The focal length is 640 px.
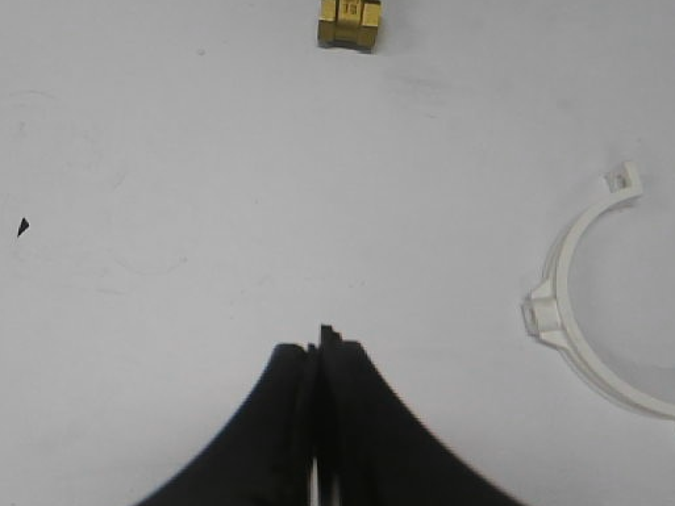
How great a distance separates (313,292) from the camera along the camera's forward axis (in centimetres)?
33.9

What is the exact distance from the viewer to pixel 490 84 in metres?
0.38

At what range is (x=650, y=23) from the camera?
1.316 feet

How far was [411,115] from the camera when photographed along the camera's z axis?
37.2 centimetres

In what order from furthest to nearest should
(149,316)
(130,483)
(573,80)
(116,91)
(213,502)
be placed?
(573,80) → (116,91) → (149,316) → (130,483) → (213,502)

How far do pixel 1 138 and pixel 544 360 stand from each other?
0.31 meters

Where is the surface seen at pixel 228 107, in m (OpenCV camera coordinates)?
(-0.062, -0.083, 0.363)

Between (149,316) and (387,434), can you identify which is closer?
(387,434)

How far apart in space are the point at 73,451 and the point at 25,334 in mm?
63

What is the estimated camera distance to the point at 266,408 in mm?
97

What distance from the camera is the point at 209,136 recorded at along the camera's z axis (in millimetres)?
357

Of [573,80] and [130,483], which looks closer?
[130,483]

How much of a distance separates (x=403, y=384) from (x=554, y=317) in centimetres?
8.3

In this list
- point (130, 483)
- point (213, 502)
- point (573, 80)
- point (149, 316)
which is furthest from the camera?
point (573, 80)

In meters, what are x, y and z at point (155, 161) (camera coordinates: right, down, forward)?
(-0.100, -0.051, 0.350)

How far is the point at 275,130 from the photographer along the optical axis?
1.187 ft

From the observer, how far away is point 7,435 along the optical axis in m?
0.31

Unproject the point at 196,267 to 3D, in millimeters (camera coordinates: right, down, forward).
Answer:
(-74, 8, 336)

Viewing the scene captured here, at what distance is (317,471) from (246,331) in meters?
0.21

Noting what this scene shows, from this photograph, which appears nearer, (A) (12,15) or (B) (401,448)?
(B) (401,448)

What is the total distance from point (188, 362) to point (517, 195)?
19.9 centimetres

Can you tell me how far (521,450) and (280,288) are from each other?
0.14m

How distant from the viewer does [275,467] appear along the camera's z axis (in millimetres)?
79
